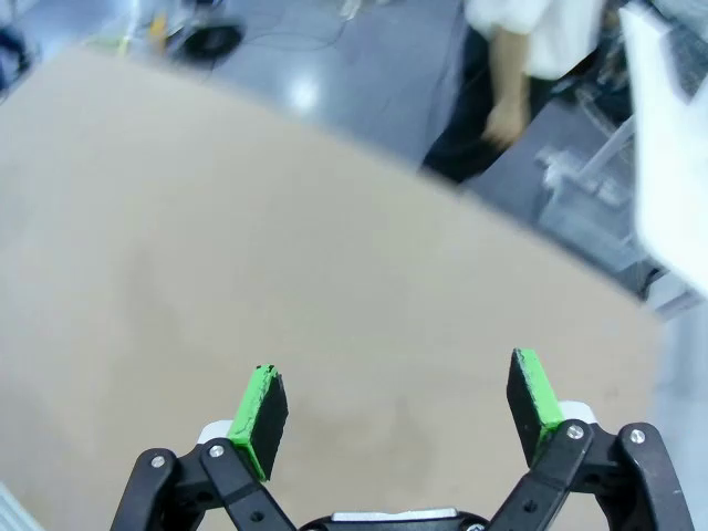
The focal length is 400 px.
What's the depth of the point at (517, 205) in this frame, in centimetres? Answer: roughly 177.1 centimetres
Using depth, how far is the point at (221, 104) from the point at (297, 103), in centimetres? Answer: roughly 142.6 centimetres
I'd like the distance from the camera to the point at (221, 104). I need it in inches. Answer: roughly 19.5 inches
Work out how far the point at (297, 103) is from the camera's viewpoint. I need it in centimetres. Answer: roughly 179.2 centimetres
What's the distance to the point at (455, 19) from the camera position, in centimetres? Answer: roughly 256.4 centimetres
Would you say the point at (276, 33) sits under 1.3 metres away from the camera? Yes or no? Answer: no
